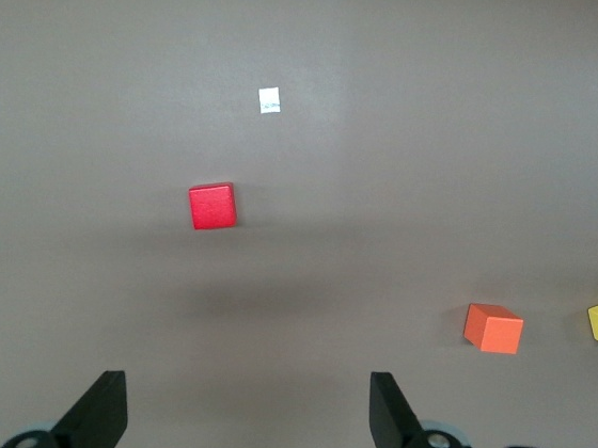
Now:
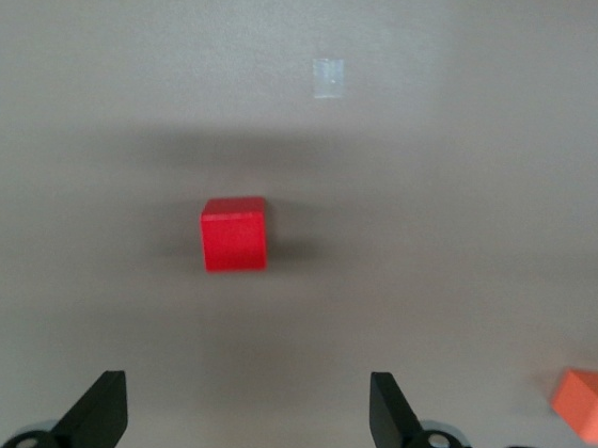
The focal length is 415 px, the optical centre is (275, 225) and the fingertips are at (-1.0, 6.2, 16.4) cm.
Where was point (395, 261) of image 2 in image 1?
[331, 224]
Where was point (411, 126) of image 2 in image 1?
[329, 128]
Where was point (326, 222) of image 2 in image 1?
[278, 197]
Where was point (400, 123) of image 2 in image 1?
[321, 126]
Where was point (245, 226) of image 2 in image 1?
[219, 194]
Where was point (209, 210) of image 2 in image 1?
[194, 188]
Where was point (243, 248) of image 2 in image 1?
[220, 210]
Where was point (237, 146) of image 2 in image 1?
[211, 148]
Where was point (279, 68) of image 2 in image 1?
[237, 96]
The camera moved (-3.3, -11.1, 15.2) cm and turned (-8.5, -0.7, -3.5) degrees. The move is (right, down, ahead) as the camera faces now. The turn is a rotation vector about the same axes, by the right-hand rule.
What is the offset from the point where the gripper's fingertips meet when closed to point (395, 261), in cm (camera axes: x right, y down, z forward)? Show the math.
Same point in image 1: (331, 224)
Lens distortion: small
With the camera's turn undone = (331, 224) rotated by (8.5, 0.7, 3.5) degrees = (339, 166)
Parallax in y = 166 - 261 = -95 px
Pixels from centre = 166 - 225 = -59 px
Depth = (focal length * move down - pixels from centre * move ahead) / parallax = (415 * (-11.1) - (-59) * 15.2) / (-95) = (-4606.5 - (-896.8)) / (-95) = -3709.7 / (-95) = 39.0 cm
Right of the camera = (x - centre x) * depth / focal length = (395 - 275) * 39.0 / 415 = 11.3 cm
Down from the camera = (y - centre y) * depth / focal length = (261 - 225) * 39.0 / 415 = 3.4 cm
From the fingertips = (right, down, depth) - fingertips = (11.3, 3.4, 39.0) - (-1.0, 6.2, 16.4) = (12.3, -2.8, 22.6) cm
If I closed now, would that point be between the fingertips? no
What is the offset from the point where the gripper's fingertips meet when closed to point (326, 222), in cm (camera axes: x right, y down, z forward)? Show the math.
Same point in image 1: (278, 197)
Lens distortion: small
With the camera's turn undone = (278, 197) rotated by (8.5, 0.7, 3.5) degrees = (287, 134)
Parallax in y = 134 - 222 = -88 px
Pixels from centre = 134 - 225 = -91 px
Depth = (focal length * move down - pixels from centre * move ahead) / parallax = (415 * (-11.1) - (-91) * 15.2) / (-88) = (-4606.5 - (-1383.2)) / (-88) = -3223.3 / (-88) = 36.6 cm
Right of the camera = (x - centre x) * depth / focal length = (326 - 275) * 36.6 / 415 = 4.5 cm
Down from the camera = (y - centre y) * depth / focal length = (222 - 225) * 36.6 / 415 = -0.3 cm
From the fingertips = (right, down, depth) - fingertips = (4.5, -0.3, 36.6) - (-1.0, 6.2, 16.4) = (5.5, -6.5, 20.2) cm
If I closed now, would that point be between the fingertips? no
